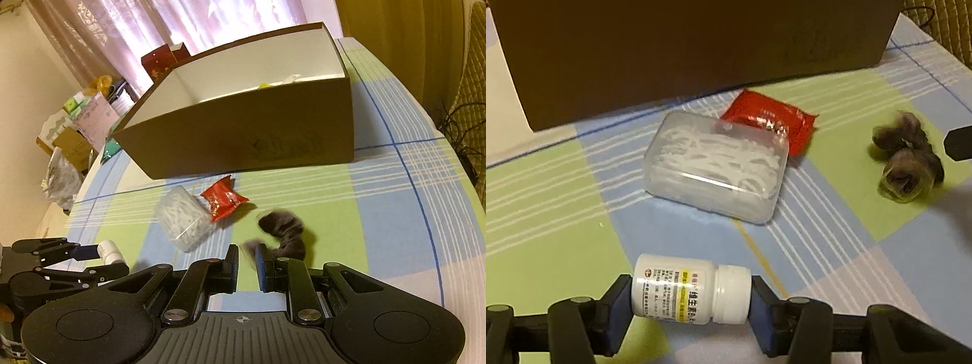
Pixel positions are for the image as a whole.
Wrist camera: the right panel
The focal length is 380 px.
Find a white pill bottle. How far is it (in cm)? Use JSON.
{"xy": [684, 294], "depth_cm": 13.2}
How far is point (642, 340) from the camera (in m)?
0.188
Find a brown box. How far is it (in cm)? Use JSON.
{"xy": [700, 36], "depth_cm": 25.4}
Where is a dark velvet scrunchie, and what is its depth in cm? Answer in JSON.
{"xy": [905, 162], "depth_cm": 21.8}
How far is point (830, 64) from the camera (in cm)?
32.1
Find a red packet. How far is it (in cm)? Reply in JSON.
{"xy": [769, 116], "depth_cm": 26.0}
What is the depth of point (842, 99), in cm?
30.9
